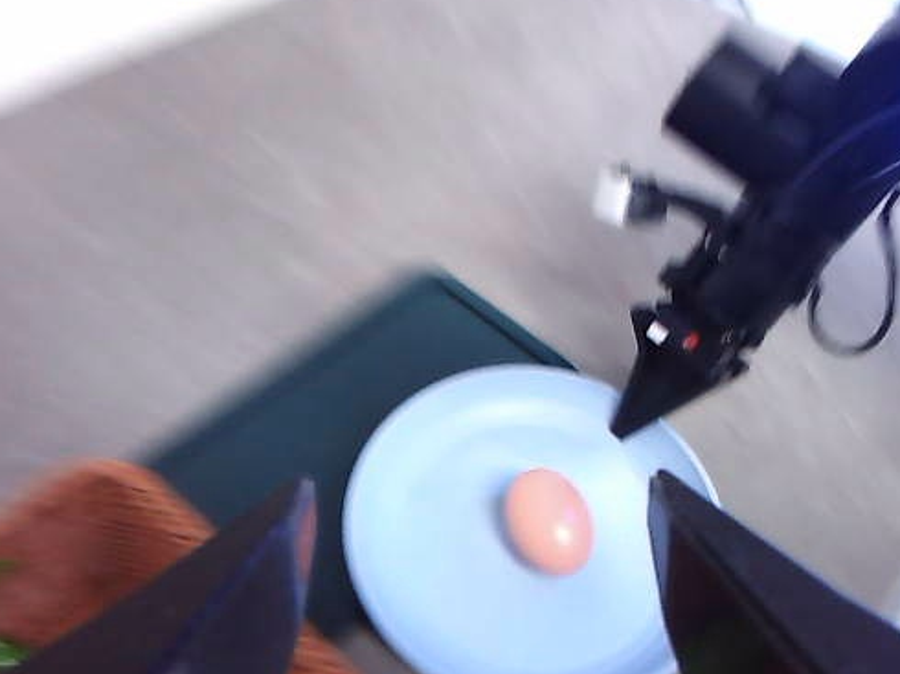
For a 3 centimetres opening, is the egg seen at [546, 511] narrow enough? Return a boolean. False
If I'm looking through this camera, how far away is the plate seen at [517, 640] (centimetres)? 44.5 centimetres.
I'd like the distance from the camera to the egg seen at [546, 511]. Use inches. 18.5 inches.
